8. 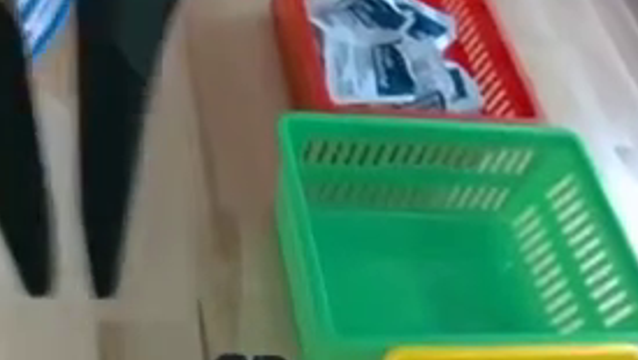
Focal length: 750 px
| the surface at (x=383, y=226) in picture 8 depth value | 38.4 centimeters. |
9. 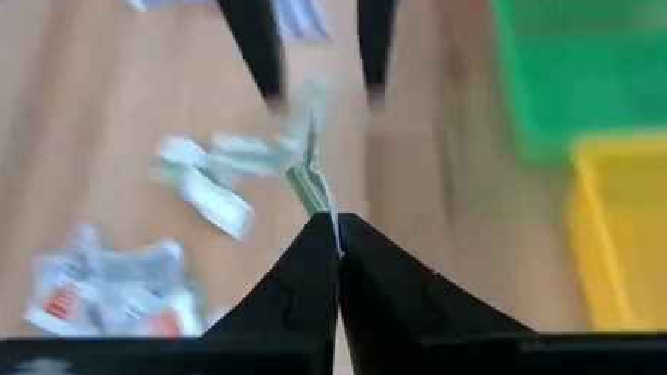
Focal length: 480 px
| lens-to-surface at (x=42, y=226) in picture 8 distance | 12.0 centimeters. |
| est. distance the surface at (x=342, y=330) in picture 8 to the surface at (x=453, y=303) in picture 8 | 6.2 centimeters. |
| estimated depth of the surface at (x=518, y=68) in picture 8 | 40.3 centimeters. |
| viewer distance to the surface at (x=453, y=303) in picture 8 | 36.8 centimeters. |
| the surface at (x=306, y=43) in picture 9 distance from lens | 33.3 centimeters. |
